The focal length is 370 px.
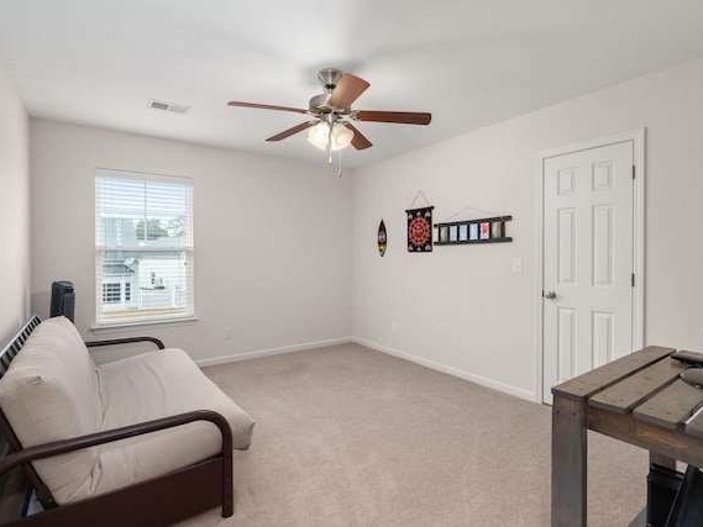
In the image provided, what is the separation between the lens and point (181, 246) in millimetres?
4221

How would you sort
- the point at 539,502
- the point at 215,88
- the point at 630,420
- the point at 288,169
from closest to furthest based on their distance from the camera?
the point at 630,420, the point at 539,502, the point at 215,88, the point at 288,169

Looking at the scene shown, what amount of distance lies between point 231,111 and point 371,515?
3.14 m

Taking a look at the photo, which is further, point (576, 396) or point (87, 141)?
point (87, 141)

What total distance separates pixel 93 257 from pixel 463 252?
375cm

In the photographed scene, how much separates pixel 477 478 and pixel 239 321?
3244 millimetres

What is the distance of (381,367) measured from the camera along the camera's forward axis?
14.1 feet

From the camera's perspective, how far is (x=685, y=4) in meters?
1.86

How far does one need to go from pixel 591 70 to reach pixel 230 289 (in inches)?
158

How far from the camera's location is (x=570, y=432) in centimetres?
128

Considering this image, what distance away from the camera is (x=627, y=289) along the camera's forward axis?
2.73 meters

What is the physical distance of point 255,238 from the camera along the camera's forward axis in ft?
15.4

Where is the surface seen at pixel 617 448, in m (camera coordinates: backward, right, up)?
(-2.47, 1.76, -1.22)

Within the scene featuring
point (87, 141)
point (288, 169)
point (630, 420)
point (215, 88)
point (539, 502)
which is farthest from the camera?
point (288, 169)

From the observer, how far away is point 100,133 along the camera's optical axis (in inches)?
147

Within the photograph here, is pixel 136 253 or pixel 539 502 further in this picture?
pixel 136 253

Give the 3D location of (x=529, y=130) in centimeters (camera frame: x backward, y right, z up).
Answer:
(-328, 156, 117)

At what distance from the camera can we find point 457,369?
396 centimetres

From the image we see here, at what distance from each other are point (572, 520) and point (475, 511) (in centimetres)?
71

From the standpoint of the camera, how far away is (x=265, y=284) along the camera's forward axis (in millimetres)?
4763

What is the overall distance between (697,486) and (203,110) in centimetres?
383

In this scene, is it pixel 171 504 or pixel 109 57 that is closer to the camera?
pixel 171 504

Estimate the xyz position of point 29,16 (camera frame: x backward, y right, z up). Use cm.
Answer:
(-198, -171, 131)
